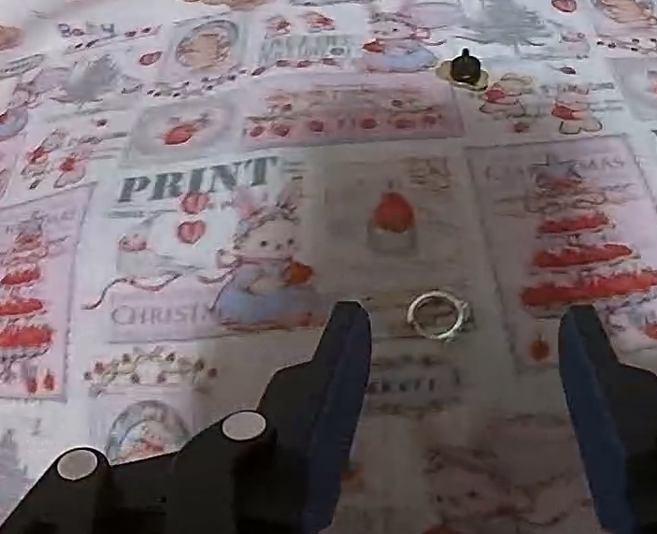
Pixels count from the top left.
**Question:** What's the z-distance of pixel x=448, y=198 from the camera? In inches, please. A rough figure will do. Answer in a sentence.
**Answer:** The z-distance from the camera to pixel x=448, y=198 is 6 in.

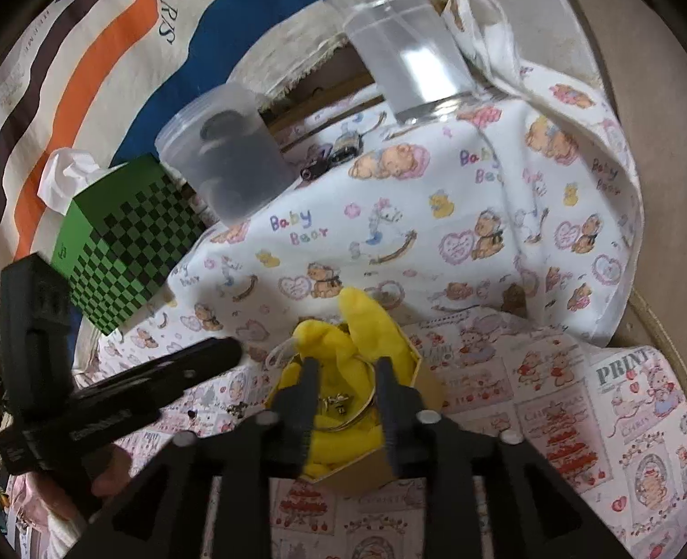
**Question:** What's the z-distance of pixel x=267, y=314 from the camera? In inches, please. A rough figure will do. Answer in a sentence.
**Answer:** The z-distance from the camera to pixel x=267, y=314 is 10 in.

